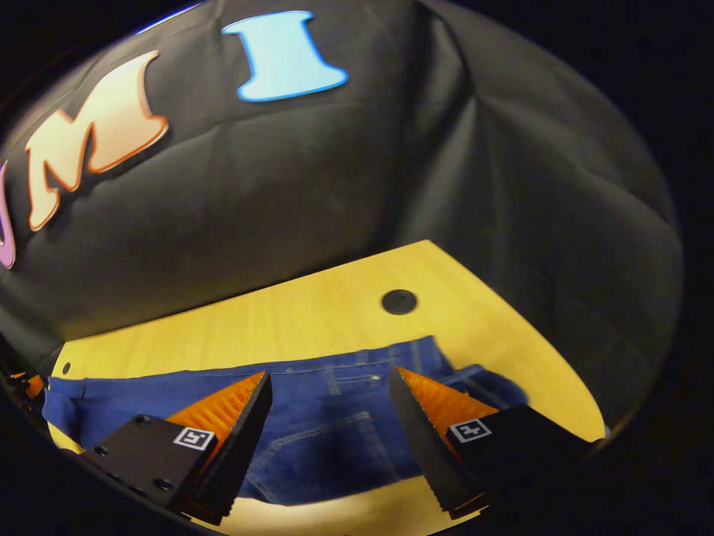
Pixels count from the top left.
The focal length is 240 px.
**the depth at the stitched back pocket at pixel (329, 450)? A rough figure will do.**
About 17 centimetres from the camera.

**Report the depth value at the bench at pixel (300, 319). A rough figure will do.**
Its depth is about 35 centimetres.

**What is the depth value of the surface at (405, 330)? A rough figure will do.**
The surface at (405, 330) sits about 31 centimetres away.

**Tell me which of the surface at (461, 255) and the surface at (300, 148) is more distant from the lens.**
Probably the surface at (461, 255).

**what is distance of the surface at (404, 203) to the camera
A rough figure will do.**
I'd estimate 49 centimetres.

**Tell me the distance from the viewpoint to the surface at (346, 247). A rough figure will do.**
48 centimetres from the camera.

